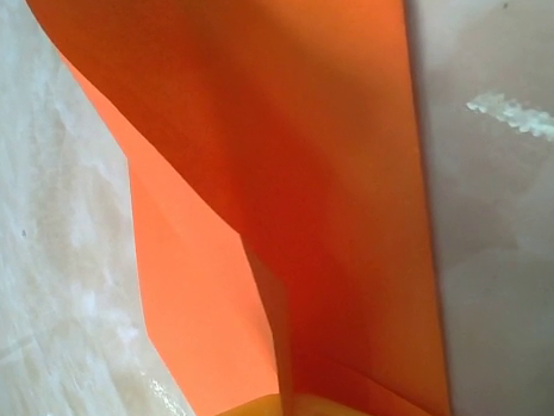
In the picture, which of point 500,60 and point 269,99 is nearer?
point 500,60

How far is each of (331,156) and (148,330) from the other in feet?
0.304

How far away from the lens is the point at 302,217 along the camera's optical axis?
0.284 ft

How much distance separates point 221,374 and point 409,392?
0.057m

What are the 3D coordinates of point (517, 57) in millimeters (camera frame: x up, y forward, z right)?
(21, 65, 33)

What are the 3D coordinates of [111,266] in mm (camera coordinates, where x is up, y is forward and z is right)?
(-20, 159, -56)

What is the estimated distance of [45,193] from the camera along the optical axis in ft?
0.633

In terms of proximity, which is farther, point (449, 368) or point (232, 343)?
point (232, 343)

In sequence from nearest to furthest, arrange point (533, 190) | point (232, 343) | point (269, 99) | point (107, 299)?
1. point (533, 190)
2. point (269, 99)
3. point (232, 343)
4. point (107, 299)

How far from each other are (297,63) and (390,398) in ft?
0.200

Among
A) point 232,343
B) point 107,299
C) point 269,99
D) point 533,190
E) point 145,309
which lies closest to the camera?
point 533,190

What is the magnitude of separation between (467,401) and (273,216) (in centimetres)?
4.7

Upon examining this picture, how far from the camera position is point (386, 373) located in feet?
0.260

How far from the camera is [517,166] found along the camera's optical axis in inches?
2.59

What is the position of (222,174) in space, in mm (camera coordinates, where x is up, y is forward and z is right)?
(7, 95, -11)

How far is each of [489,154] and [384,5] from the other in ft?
0.093

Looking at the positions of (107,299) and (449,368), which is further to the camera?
(107,299)

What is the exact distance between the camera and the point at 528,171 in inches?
2.55

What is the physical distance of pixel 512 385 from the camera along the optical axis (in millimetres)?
69

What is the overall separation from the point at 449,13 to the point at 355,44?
15mm

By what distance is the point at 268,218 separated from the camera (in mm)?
91

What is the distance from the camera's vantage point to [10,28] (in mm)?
198

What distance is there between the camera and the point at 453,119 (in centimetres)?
7.2
